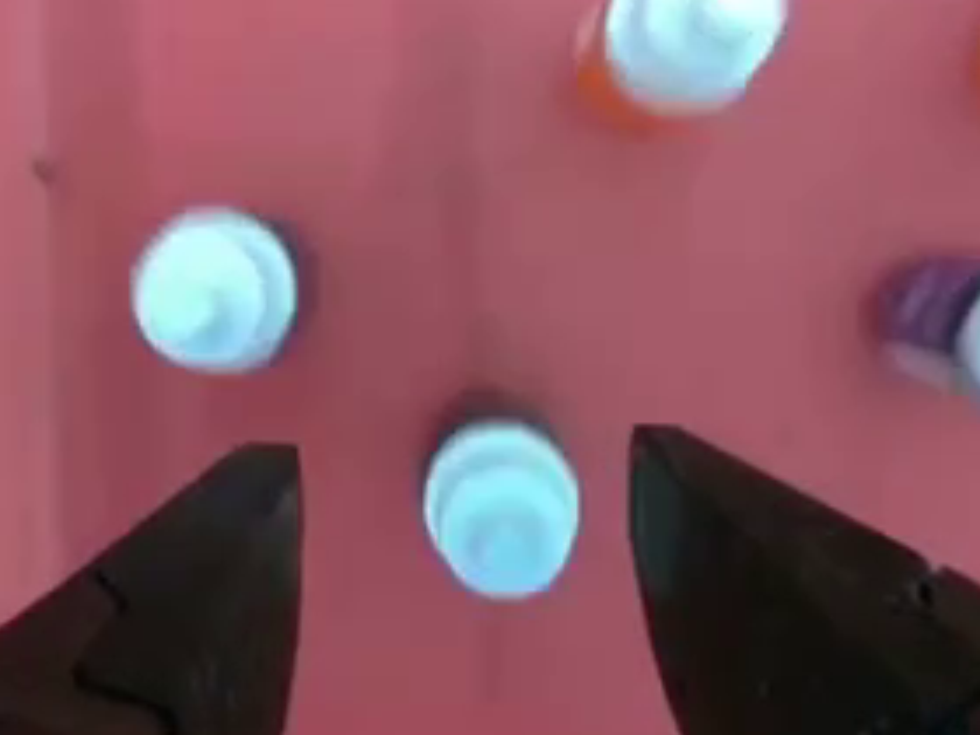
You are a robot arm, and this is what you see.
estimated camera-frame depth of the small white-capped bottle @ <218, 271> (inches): 5
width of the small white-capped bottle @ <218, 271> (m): 0.02
